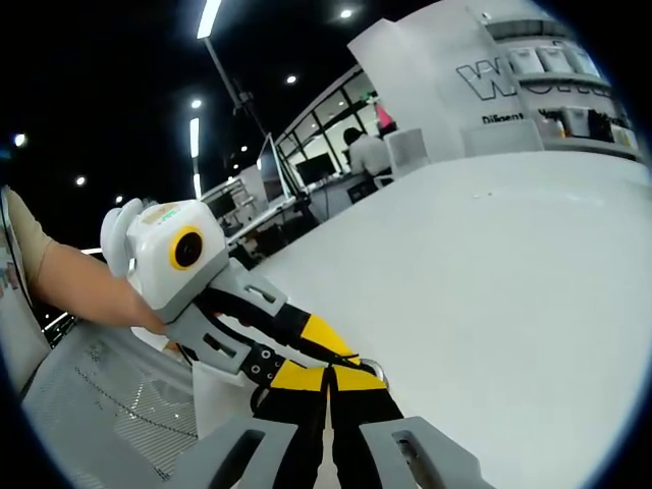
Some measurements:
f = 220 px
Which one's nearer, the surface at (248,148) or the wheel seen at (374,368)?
The wheel seen at (374,368).
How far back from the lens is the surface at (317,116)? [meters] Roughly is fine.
3.48 m from the camera.
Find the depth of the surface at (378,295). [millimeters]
Approximately 239 mm.
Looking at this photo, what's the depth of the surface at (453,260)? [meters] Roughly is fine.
0.23 m.
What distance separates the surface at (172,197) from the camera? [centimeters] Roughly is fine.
The camera is 356 cm from the surface at (172,197).
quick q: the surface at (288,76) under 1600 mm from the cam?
No.
